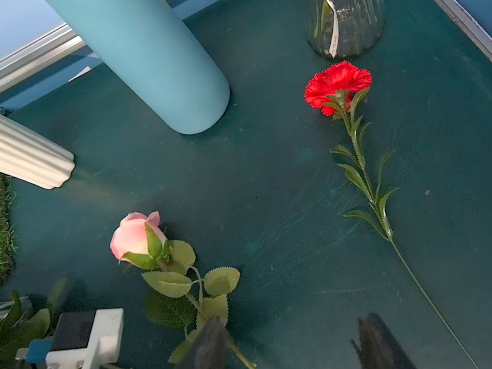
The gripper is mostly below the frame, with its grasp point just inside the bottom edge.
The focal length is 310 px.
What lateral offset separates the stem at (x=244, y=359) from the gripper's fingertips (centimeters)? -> left by 4.2 cm
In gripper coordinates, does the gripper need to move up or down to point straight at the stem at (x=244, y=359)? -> down
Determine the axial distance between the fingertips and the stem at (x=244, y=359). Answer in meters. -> 0.129 m
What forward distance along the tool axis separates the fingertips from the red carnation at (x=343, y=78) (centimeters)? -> 28.5 cm
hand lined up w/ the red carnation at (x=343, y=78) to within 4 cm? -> no
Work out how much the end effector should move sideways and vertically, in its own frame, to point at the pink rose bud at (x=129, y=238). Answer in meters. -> left by 0.176 m, down by 0.137 m
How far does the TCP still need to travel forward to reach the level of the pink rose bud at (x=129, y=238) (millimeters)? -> 210 mm
